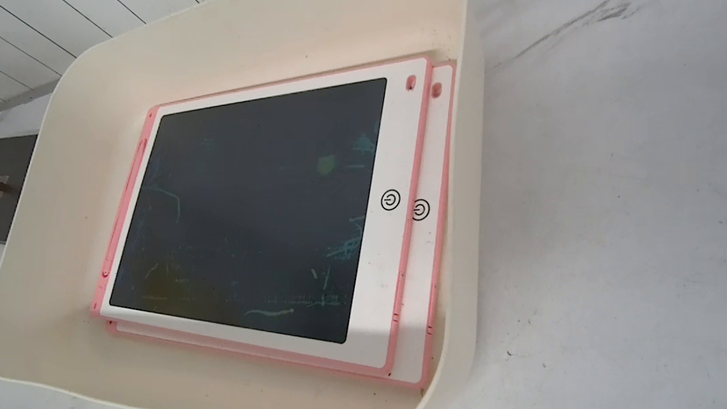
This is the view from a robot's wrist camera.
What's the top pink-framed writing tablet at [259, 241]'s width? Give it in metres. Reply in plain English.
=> Edge to edge, the top pink-framed writing tablet at [259, 241] spans 0.188 m.
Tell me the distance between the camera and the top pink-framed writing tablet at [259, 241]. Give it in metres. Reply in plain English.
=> The camera sees the top pink-framed writing tablet at [259, 241] at a depth of 0.318 m.
